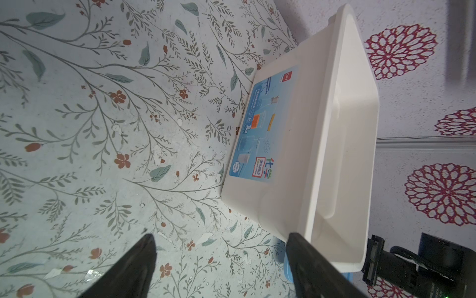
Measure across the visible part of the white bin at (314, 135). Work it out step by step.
Actual size ≈ 26.4 cm
Edge pixels: (240, 129), (375, 141)
Apparent size = √((375 − 240)² + (141 − 129)²) = 136 px
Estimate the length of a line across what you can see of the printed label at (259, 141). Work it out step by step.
Actual size ≈ 18.1 cm
Edge pixels: (252, 179), (272, 75)
Apparent size = √((272 − 252)² + (179 − 75)²) = 106 px
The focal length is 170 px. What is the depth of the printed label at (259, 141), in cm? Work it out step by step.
Depth = focal length × actual size ÷ apparent size = 170 × 18.1 ÷ 106 = 29.0 cm
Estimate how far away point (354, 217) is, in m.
0.301
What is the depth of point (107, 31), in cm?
20.5
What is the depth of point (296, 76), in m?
0.253
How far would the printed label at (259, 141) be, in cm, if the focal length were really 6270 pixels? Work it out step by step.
Depth = focal length × actual size ÷ apparent size = 6270 × 18.1 ÷ 106 = 1070.6 cm
